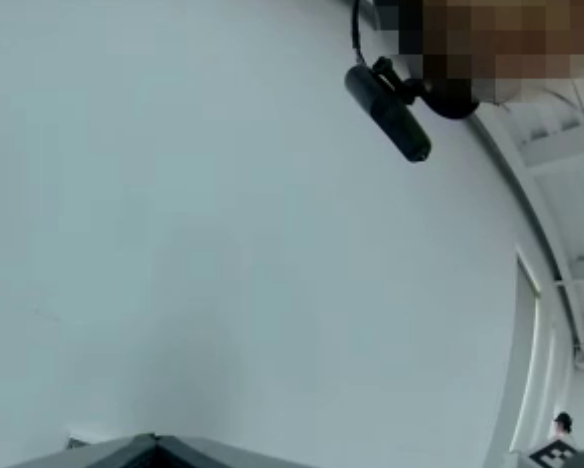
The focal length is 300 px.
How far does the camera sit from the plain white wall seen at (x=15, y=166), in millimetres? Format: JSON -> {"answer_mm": 462}
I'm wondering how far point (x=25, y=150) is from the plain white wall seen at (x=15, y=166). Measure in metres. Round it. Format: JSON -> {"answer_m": 0.05}
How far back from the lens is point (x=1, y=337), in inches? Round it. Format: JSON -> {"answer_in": 15}
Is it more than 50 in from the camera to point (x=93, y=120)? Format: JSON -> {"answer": false}
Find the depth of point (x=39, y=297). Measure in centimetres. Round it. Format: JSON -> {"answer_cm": 44}
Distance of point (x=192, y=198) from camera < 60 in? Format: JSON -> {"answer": true}
